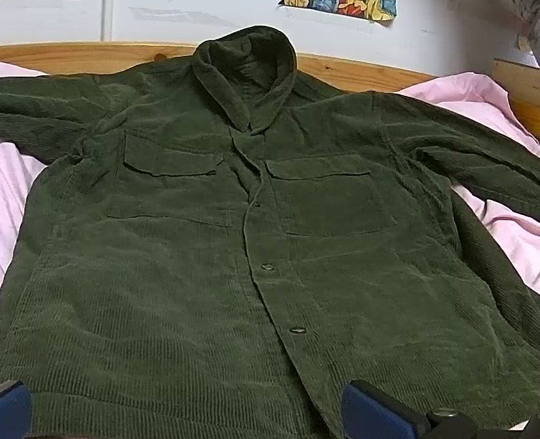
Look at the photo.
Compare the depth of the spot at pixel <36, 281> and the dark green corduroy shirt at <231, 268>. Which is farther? the dark green corduroy shirt at <231, 268>
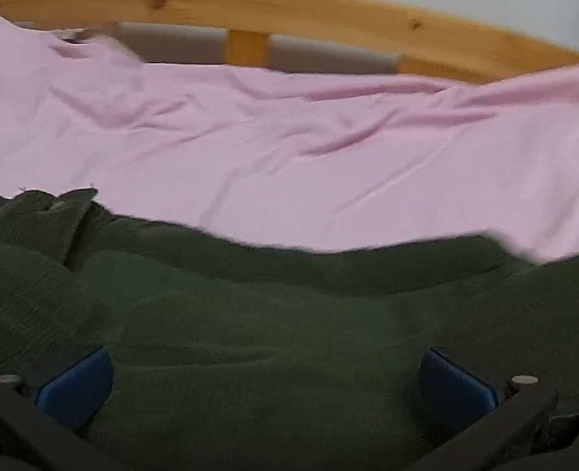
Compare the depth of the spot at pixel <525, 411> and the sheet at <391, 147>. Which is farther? the sheet at <391, 147>
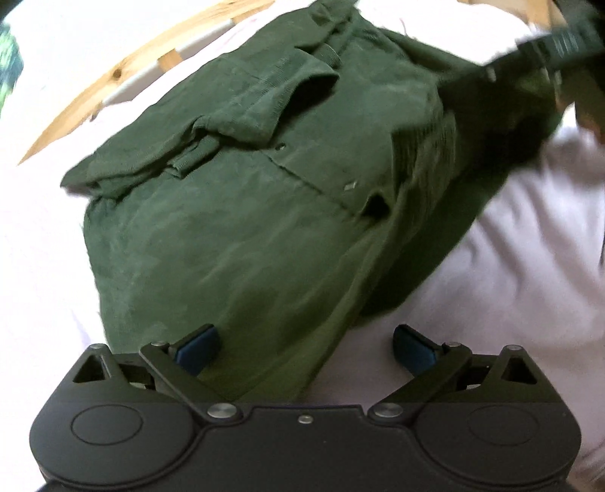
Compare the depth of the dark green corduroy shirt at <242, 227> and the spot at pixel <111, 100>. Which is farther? the spot at pixel <111, 100>
